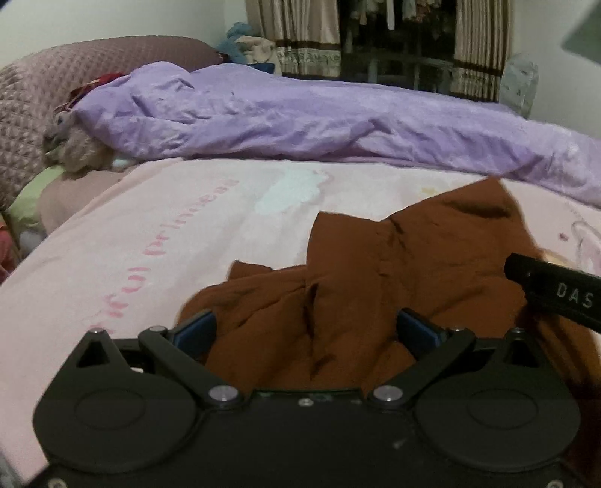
- the spot at pixel (325, 204) z distance from camera (cm): 37.6
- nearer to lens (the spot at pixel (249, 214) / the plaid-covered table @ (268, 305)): Plaid-covered table not visible
- pink printed bed sheet visible: True
- pixel of the rumpled purple quilt: (300, 120)
- closer to viewer the spot at pixel (277, 54) vs the spot at pixel (354, 101): spot at pixel (354, 101)
